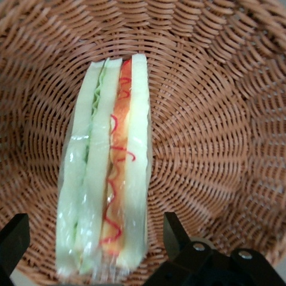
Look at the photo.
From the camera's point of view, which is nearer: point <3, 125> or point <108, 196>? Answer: point <108, 196>
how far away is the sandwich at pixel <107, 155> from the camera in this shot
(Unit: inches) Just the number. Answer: 5.3
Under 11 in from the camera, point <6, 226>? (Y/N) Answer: Y
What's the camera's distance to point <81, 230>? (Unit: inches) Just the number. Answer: 4.6
